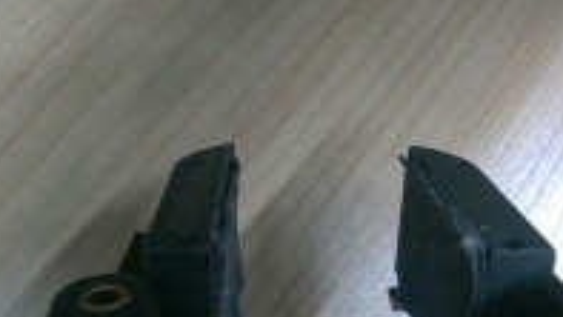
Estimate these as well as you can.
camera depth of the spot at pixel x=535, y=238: 0.075 meters
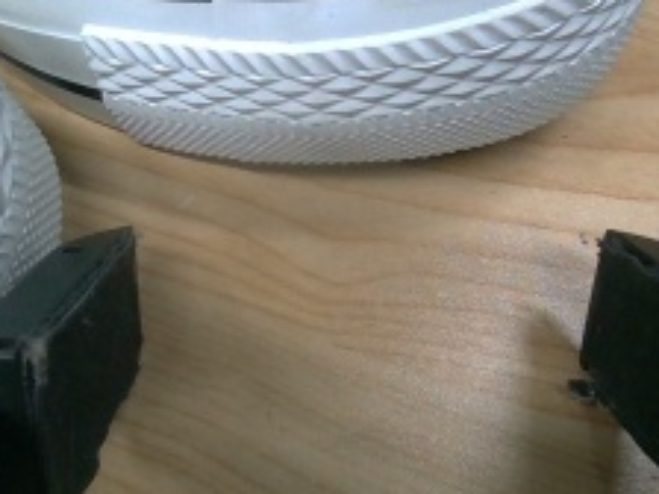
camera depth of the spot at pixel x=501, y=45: 0.095 meters
